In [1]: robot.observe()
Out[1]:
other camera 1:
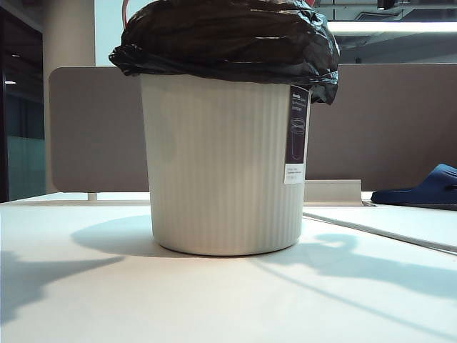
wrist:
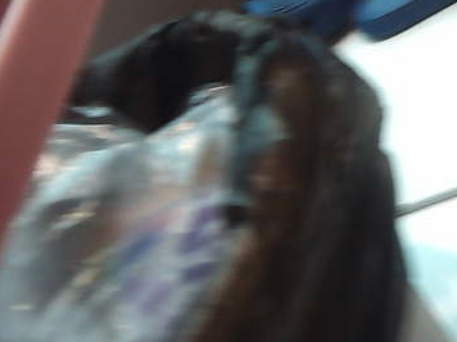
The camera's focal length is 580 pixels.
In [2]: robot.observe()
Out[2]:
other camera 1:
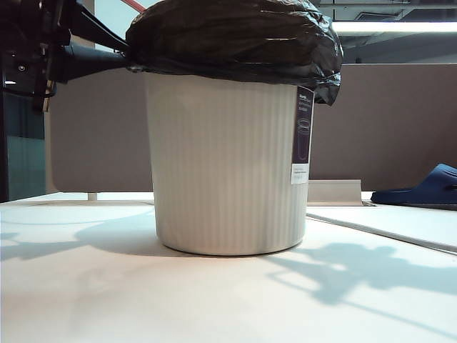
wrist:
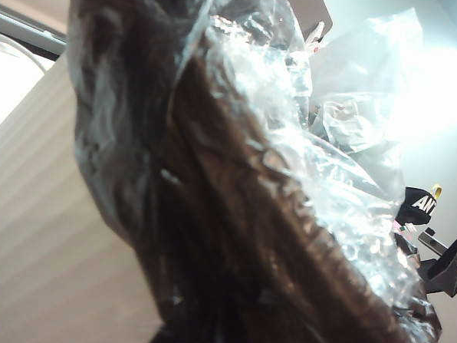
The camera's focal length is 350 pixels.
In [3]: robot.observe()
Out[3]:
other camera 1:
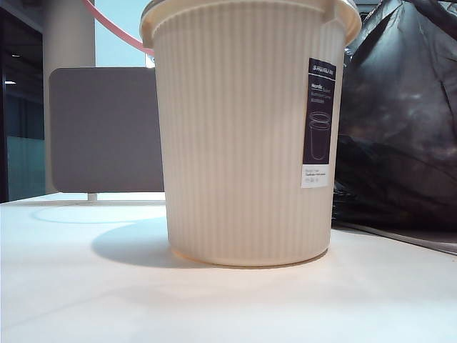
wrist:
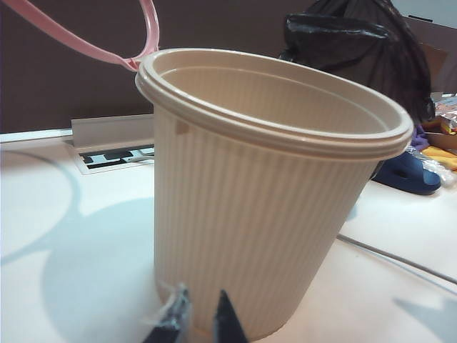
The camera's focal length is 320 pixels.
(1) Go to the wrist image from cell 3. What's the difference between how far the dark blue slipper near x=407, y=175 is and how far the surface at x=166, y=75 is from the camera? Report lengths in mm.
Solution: 419
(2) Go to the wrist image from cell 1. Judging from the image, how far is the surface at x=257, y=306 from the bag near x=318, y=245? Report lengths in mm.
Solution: 26
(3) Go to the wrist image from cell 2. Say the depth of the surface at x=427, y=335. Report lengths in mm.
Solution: 160
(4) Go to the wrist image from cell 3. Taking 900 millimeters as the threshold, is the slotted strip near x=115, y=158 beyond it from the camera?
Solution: No.
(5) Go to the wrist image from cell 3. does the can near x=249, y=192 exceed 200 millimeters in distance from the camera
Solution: Yes.
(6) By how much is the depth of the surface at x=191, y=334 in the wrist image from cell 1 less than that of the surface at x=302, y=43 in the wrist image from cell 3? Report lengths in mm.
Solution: 352
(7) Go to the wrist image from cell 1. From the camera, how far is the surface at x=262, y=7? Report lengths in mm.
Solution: 717
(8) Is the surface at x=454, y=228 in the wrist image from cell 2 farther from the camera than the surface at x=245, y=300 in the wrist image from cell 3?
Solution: Yes.
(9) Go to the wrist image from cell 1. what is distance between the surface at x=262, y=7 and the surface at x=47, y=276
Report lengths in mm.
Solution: 601
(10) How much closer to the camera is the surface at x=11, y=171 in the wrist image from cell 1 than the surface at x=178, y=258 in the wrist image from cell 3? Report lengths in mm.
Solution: 216
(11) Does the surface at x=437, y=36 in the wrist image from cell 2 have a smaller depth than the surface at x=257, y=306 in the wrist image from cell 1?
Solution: No.
